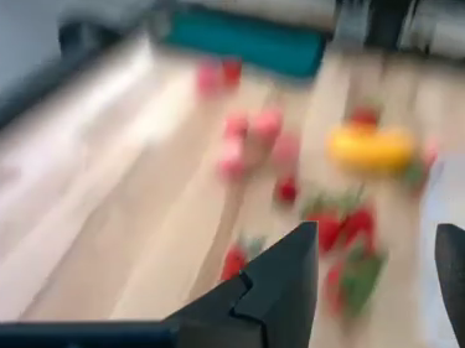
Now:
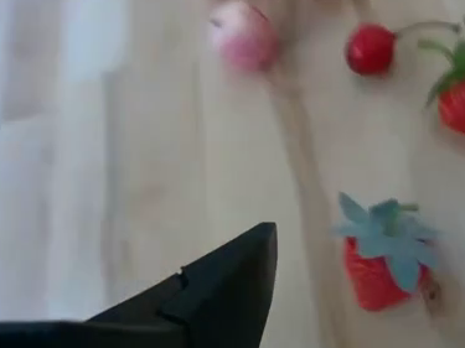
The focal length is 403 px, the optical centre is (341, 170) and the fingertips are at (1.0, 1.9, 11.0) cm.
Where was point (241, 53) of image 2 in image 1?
[225, 168]
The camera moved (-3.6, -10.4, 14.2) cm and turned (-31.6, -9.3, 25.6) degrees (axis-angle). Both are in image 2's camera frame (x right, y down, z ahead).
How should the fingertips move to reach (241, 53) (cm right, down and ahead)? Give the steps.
Same point in image 1: (225, 168)
Lens distortion: small
With the camera's turn undone = (225, 168) rotated by (31.6, 9.3, -25.6) degrees = (241, -22)
Shift in y = -22 − 53 = -75 px
Pixels from centre = -22 − 170 = -192 px
Depth = (focal length × move down − pixels from centre × move ahead) ÷ shift = (403 × (-10.4) − (-192) × 14.2) ÷ (-75) = (-4191.2 − (-2726.4)) ÷ (-75) = -1464.8 ÷ (-75) = 19.5 cm
Right of the camera = (x − centre x) × depth ÷ focal length = (241 − 341) × 19.5 ÷ 403 = -4.8 cm
Down from the camera = (y − centre y) × depth ÷ focal length = (53 − 170) × 19.5 ÷ 403 = -5.7 cm
Offset = (right, down, depth) − fingertips = (-4.8, -5.7, 19.5) − (1.0, 1.9, 11.0) = (-5.8, -7.6, 8.5) cm
Between the fingers? no
